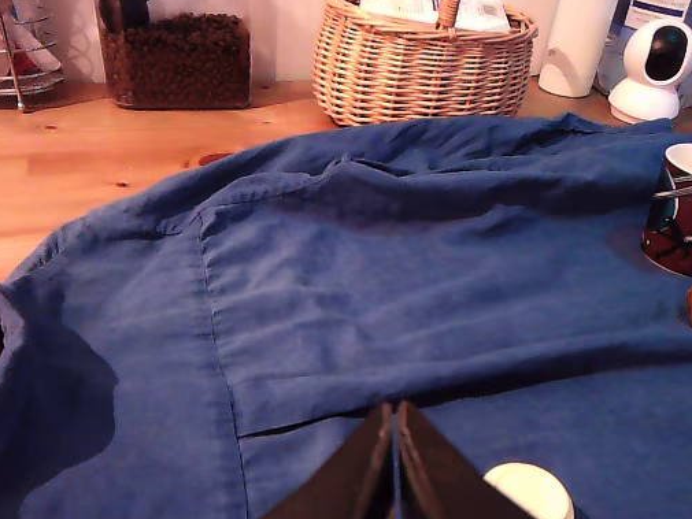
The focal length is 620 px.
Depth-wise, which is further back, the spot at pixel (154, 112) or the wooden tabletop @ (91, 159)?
spot at pixel (154, 112)
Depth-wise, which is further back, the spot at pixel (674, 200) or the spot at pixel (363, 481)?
spot at pixel (674, 200)
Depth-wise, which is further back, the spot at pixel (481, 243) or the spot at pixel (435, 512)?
spot at pixel (481, 243)
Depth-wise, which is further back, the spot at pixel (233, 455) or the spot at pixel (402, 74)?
spot at pixel (402, 74)
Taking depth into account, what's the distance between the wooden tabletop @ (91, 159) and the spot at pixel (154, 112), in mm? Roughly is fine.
121
